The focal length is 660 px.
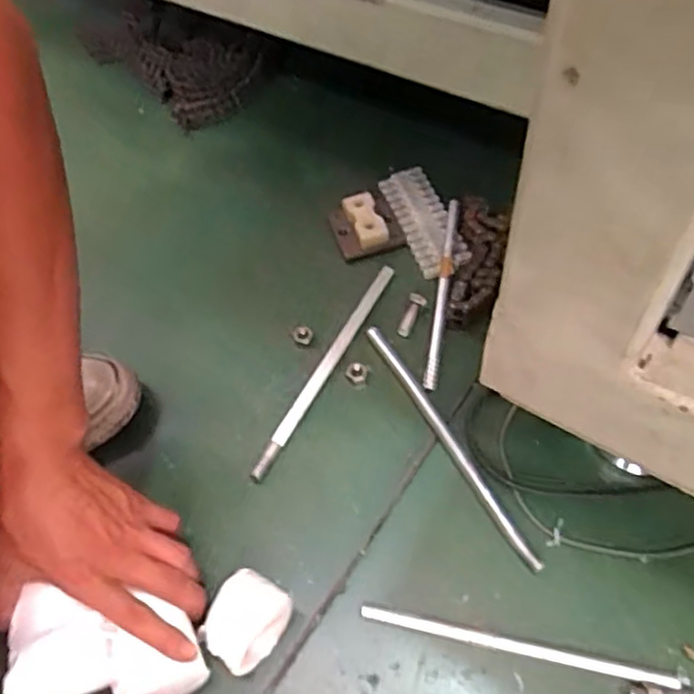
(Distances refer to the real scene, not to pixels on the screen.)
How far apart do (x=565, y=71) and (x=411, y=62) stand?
405mm

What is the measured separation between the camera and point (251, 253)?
0.722 m

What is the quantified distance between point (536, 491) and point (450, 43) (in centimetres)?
38.2

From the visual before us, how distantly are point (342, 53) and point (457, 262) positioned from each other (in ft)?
0.776

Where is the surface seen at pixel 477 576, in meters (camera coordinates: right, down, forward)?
(0.099, 0.174, 0.503)

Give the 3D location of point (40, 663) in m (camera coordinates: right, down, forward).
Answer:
(-0.200, 0.206, 0.427)

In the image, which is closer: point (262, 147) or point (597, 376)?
point (597, 376)

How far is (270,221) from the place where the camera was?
74.9cm

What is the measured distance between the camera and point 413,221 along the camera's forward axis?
0.700m

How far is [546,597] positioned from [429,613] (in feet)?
0.287

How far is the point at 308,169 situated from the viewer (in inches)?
30.90

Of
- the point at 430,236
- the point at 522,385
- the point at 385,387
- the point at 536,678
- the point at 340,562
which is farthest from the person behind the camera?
the point at 430,236

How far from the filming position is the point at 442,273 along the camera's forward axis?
2.170ft

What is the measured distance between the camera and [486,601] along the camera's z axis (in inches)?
19.33

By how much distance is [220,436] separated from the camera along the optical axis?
0.594 m

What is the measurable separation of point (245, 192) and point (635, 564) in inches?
21.55

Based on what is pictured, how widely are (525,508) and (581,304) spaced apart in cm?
24.5

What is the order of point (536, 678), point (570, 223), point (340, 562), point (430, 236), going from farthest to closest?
point (430, 236)
point (340, 562)
point (536, 678)
point (570, 223)

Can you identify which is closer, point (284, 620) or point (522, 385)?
point (522, 385)

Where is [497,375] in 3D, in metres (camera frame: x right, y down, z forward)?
(0.096, 0.018, 0.424)

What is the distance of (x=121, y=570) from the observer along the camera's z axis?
0.440 metres

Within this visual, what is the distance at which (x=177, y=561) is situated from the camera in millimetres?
467
